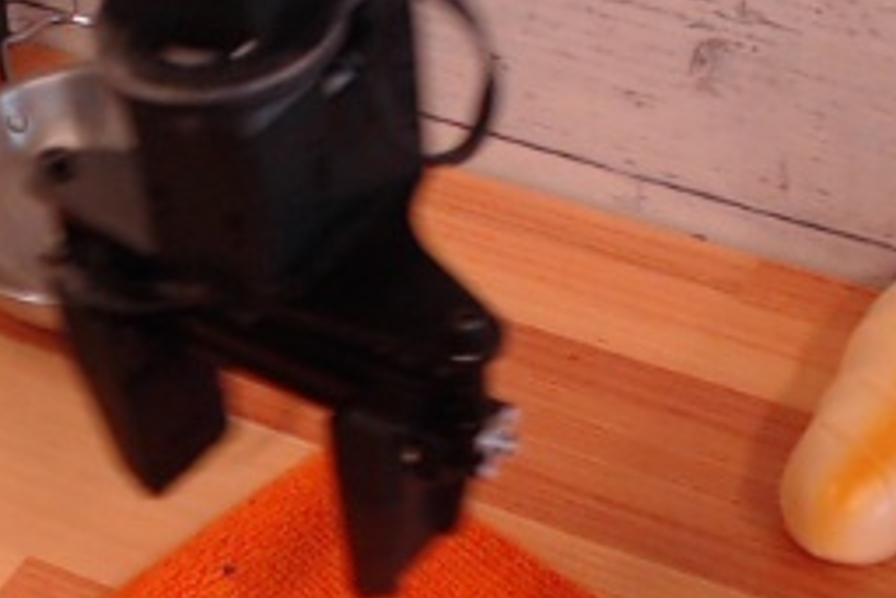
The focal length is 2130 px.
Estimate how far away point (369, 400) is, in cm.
35.9
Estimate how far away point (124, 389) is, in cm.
40.1
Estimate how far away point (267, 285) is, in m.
0.357
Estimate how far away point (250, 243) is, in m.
0.351
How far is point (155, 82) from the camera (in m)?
0.326
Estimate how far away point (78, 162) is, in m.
0.391
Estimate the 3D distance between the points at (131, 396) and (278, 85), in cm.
9.3
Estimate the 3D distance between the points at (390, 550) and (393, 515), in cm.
1.1
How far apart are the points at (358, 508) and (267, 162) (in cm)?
6.7
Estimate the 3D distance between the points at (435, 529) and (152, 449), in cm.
5.9
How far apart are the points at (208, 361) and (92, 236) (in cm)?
4.0
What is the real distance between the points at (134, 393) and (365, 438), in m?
0.063
